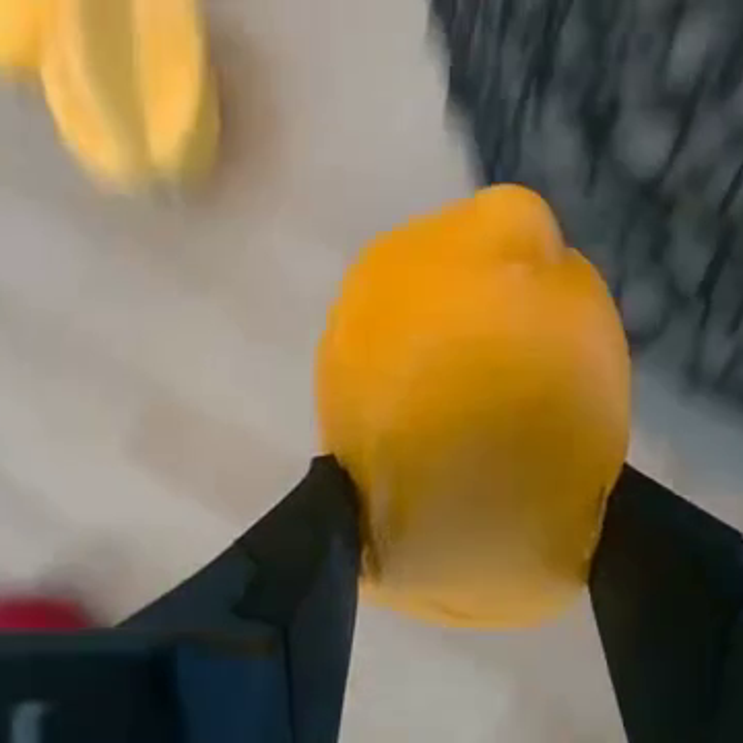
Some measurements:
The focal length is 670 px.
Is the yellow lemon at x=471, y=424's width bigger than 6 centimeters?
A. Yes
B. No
B
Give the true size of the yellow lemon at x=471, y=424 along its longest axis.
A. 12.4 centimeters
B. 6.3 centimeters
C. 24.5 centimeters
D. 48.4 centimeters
B
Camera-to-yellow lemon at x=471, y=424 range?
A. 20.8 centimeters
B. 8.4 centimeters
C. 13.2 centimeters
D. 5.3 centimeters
B
